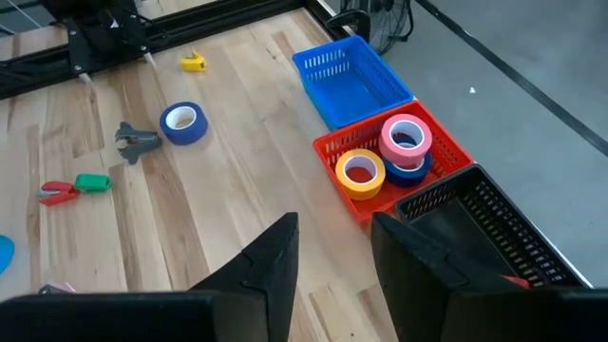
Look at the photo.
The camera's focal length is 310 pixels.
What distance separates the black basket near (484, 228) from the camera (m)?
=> 0.351 m.
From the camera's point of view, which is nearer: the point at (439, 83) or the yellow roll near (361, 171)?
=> The yellow roll near (361, 171).
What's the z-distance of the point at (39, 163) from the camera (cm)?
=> 43.1 cm.
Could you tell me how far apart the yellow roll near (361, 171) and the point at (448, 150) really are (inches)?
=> 4.3 in.
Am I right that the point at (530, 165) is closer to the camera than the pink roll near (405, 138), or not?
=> Nope.
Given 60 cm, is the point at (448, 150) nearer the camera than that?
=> Yep.
